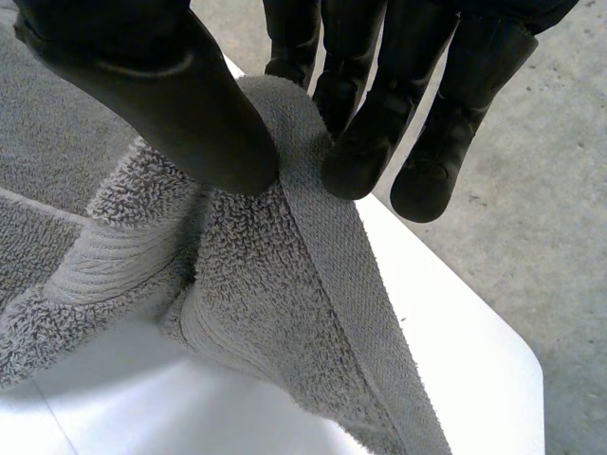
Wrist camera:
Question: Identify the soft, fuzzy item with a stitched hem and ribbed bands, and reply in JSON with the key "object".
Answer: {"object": "towel"}

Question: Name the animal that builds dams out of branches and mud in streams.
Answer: The beaver

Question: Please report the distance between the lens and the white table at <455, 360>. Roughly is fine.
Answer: ~44 centimetres

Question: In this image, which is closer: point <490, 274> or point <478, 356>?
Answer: Point <478, 356>

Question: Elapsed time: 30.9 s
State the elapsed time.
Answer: 30.9 s

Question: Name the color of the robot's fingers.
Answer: The robot's fingers are black.

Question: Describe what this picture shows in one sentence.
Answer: Black robotic fingers are gripping the edge of a gray towel on a white table, with a concrete-like floor visible beyond it.

